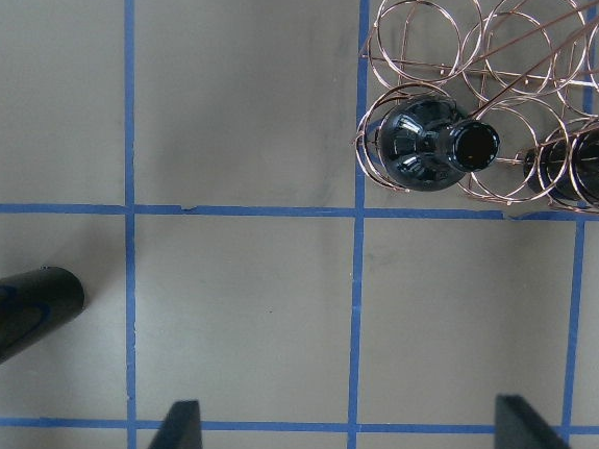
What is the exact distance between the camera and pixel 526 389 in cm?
52.7

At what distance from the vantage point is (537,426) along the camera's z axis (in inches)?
4.77

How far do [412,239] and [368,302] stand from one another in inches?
3.28

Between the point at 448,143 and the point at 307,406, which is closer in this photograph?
the point at 448,143

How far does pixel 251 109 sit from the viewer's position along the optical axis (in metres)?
0.509

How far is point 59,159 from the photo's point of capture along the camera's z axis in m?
0.518

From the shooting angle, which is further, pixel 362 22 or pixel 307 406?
pixel 307 406

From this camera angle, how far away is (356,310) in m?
0.524

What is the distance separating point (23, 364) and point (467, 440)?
0.499 metres

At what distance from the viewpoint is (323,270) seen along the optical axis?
52.1 cm

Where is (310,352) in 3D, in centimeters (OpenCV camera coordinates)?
(1.3, 14.0, 52.8)

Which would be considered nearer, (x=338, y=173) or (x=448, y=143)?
(x=448, y=143)

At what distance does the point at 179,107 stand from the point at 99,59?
0.314 feet

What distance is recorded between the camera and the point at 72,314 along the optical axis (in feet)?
1.657

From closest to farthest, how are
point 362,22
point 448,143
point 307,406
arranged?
1. point 448,143
2. point 362,22
3. point 307,406

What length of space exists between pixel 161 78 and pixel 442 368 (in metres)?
0.431

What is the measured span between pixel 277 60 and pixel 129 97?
0.159 metres

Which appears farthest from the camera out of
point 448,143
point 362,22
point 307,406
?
point 307,406

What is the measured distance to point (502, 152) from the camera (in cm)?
50.6

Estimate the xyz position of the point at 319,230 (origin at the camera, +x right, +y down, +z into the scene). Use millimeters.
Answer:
(21, 7, 518)

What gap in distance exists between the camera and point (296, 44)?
0.503m

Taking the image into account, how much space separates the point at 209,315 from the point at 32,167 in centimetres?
24.5

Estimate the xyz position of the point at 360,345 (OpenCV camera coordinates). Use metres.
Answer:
(0.067, 0.132, 0.527)
